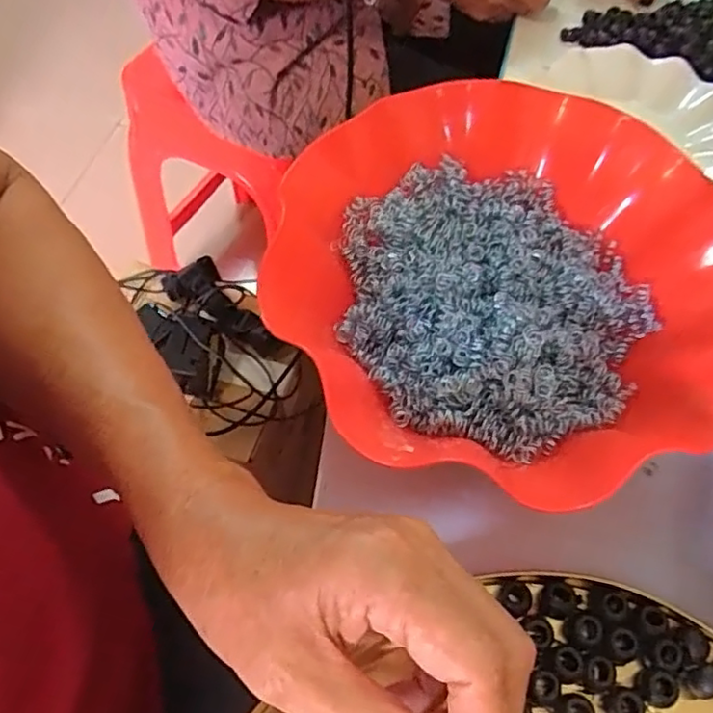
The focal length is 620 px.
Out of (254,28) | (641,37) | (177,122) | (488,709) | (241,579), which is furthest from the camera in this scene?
(177,122)

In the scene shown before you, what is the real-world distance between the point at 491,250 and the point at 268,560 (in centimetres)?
20.7

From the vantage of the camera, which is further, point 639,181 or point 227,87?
point 227,87

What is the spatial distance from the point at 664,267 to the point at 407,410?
16.0 cm

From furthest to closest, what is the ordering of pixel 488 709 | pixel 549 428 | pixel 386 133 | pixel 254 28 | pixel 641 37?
1. pixel 254 28
2. pixel 641 37
3. pixel 386 133
4. pixel 549 428
5. pixel 488 709

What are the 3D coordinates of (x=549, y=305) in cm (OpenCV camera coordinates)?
(9.9, -2.6, 31.5)

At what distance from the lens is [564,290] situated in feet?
1.05

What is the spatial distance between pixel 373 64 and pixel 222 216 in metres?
0.69

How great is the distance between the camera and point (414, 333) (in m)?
0.30

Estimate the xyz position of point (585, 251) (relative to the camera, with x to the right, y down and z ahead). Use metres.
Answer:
(0.125, -0.057, 0.338)

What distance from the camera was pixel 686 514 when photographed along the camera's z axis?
313 mm

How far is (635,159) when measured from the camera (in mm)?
339

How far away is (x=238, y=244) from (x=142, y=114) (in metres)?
0.54

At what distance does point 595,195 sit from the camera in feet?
1.21

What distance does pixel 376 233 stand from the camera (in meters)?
0.33

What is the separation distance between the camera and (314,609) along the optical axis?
0.617ft

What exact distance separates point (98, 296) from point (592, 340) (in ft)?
0.80

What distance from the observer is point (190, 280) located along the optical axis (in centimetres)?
83.7

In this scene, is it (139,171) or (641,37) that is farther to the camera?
(139,171)

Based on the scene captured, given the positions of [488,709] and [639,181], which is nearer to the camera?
[488,709]

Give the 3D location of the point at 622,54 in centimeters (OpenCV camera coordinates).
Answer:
(24.2, -27.3, 56.8)

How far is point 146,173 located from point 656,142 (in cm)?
76.2

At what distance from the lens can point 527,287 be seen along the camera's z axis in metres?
0.32
